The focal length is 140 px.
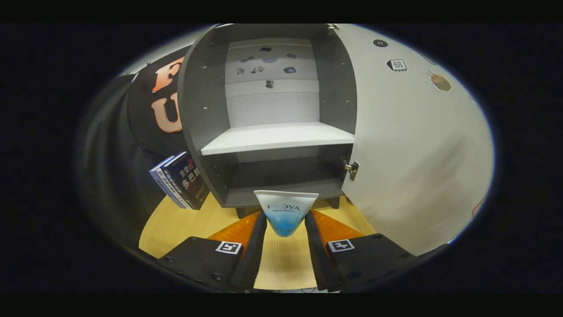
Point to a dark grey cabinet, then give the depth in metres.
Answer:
[198,110], 0.273 metres

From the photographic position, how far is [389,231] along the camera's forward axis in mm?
226

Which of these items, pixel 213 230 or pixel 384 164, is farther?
pixel 213 230

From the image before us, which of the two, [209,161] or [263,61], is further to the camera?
[263,61]

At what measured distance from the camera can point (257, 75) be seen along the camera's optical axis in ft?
1.550

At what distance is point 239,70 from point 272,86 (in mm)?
168

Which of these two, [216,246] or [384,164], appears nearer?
[216,246]

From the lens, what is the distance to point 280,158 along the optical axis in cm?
69.6

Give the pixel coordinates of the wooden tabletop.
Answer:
(286,259)

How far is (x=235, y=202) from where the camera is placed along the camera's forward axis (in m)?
0.425

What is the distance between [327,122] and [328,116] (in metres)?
0.034

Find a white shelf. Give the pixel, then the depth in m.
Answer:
[276, 137], 0.382 m

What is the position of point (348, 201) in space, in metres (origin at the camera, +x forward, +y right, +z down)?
(0.528, 0.258, 0.173)

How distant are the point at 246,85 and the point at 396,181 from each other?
24.04 inches

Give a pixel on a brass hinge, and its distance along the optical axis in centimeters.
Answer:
[352,168], 36.9 centimeters

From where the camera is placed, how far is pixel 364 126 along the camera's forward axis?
28.4 centimetres

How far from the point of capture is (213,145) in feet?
1.070

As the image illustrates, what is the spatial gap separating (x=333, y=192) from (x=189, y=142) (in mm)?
452

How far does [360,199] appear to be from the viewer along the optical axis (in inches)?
13.36

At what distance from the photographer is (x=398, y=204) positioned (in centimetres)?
20.6

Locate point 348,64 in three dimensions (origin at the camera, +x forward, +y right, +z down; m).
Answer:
(0.265, 0.168, -0.303)
